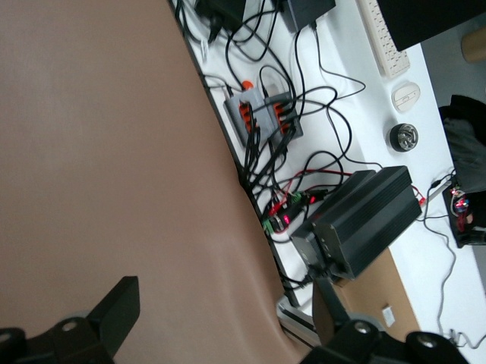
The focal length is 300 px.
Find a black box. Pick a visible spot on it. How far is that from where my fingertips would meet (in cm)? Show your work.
Where the fingertips would meet: at (226, 296), depth ≈ 16.4 cm
Black box: at (357, 223), depth ≈ 54.1 cm
Ahead = object depth - fingertip depth = 54.1 - 16.4 = 37.7 cm
Right of the fingertips ≈ 21.7 cm
Down from the fingertips ≈ 0.8 cm
Straight-line distance = √(ahead² + right² + down²) = √(37.7² + 21.7² + 0.8²) = 43.5 cm
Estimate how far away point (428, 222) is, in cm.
86.5
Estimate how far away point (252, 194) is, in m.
0.565
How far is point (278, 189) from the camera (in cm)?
59.4
